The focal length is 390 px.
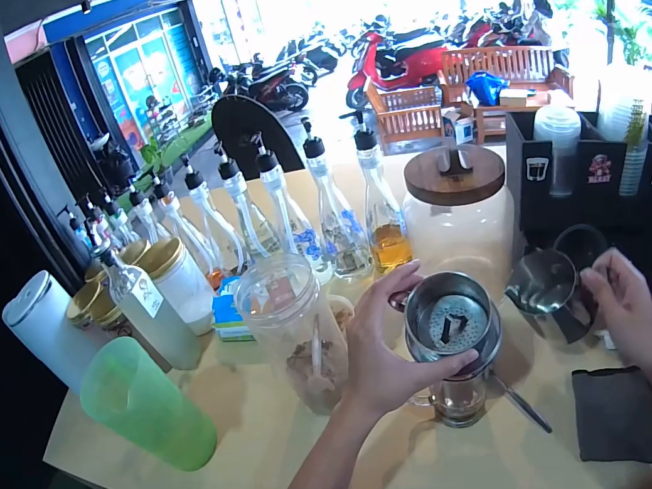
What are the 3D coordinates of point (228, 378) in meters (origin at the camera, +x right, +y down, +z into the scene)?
(-0.164, 0.206, 0.582)

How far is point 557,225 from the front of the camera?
45.8 cm

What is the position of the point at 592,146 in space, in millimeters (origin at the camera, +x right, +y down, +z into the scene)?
(313, -133, 379)

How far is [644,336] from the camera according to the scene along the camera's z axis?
0.234 metres

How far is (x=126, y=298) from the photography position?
0.511m

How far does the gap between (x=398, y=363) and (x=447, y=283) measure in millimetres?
92

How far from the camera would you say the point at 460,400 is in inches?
14.78

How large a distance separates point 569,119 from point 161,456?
68.6cm

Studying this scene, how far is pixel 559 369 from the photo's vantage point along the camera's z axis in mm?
408

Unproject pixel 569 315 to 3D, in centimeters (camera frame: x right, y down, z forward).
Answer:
(26.5, 7.2, 35.7)

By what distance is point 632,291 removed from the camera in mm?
255

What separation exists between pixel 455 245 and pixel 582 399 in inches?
12.27

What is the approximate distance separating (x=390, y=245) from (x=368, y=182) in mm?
110

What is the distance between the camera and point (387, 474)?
0.386 m

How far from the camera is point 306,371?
41.8 cm

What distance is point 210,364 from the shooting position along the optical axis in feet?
1.994

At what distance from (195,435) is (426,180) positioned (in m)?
0.448

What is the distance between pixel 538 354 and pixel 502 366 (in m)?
0.055
